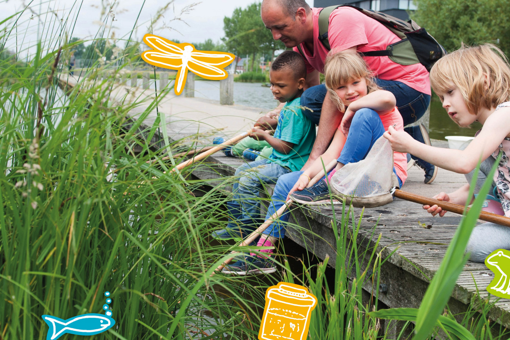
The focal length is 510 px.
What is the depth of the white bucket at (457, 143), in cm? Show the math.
Edge pixels: (444, 137), (474, 137)
Actual size ~ 19.0 cm
Size in the image = 474 - 444 = 30 px
Depth = focal length * actual size / size in the image = 510 * 19.0 / 30 = 323.0 cm
